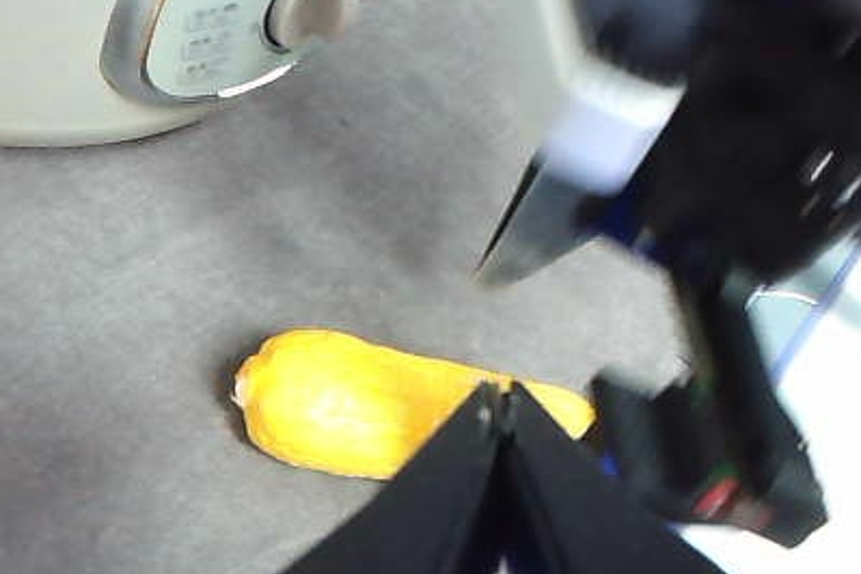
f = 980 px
What distance lies between the bright yellow corn cob near (357, 406) and the tips of the gripper (meters)? Round it.

0.19

